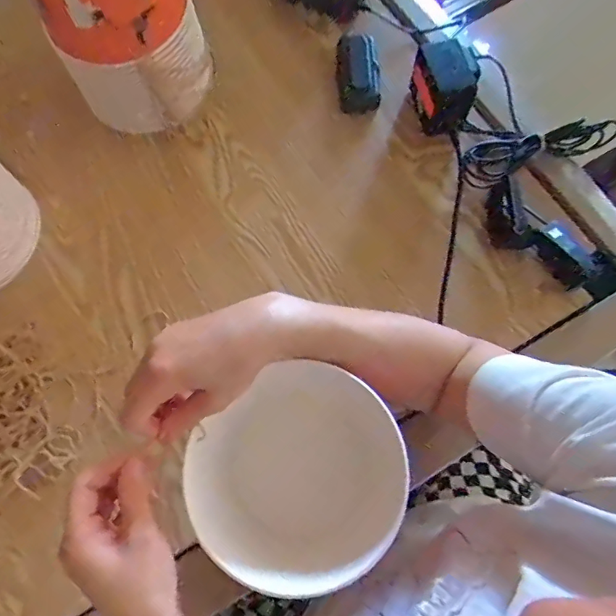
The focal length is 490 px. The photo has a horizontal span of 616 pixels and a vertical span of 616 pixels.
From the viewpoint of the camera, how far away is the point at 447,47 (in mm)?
537

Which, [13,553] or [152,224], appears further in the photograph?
[152,224]

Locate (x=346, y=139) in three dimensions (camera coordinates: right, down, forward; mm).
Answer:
(47, -210, 605)

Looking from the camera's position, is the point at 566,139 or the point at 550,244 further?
the point at 566,139

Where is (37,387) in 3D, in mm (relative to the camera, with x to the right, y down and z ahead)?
(-283, 83, 501)

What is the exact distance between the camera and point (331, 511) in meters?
0.477

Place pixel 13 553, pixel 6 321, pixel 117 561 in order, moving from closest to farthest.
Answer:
pixel 117 561, pixel 13 553, pixel 6 321

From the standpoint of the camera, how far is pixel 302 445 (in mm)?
475

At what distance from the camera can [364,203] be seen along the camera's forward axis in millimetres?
584

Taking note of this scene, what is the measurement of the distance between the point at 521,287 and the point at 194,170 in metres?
0.400

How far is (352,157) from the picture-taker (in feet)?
1.978

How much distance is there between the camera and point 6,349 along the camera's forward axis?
51.1 cm

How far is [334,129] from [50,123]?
366 mm

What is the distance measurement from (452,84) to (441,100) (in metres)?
0.020

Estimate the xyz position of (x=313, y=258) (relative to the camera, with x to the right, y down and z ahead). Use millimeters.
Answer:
(6, -57, 559)

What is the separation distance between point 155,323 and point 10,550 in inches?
10.17

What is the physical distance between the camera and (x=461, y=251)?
0.552 metres

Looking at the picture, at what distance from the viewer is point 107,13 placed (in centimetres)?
45.2

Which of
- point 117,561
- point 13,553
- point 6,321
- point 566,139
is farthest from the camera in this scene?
point 566,139

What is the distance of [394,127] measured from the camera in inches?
23.95

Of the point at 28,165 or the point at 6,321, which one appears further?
the point at 28,165

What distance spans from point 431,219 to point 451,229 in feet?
0.091

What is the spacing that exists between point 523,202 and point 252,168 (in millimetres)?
313
